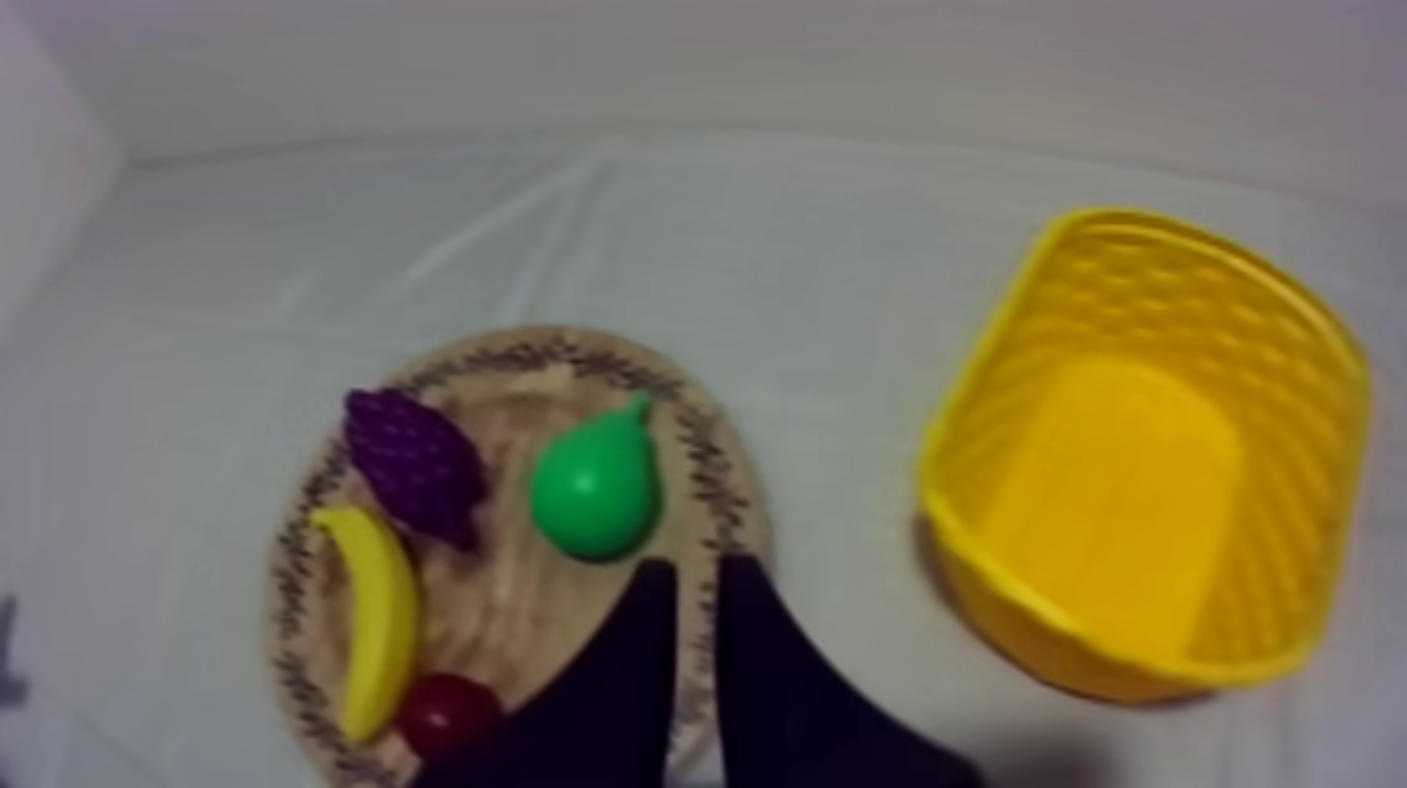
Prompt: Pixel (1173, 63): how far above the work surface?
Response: Approximately 9.0cm

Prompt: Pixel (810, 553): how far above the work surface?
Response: Approximately 0.0cm

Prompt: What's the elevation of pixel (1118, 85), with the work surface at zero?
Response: Approximately 6.6cm

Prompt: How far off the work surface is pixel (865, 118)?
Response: Approximately 1.6cm

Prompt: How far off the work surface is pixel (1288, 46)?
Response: Approximately 11.9cm

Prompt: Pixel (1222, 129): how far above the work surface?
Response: Approximately 4.4cm

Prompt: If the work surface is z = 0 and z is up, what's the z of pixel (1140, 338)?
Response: Approximately 2.6cm

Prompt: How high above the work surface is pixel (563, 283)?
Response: Approximately 0.0cm

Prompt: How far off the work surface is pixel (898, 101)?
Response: Approximately 3.2cm

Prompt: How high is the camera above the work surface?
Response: Approximately 38.6cm

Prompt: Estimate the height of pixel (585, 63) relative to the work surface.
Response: Approximately 6.0cm

